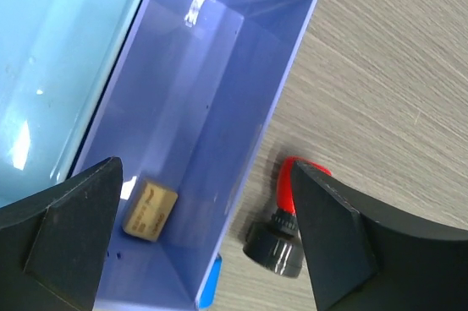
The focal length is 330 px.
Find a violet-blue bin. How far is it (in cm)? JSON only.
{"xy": [196, 82], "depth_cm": 21.2}
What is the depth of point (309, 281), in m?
0.268
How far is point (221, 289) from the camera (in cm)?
24.1
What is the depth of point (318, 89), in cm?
24.9
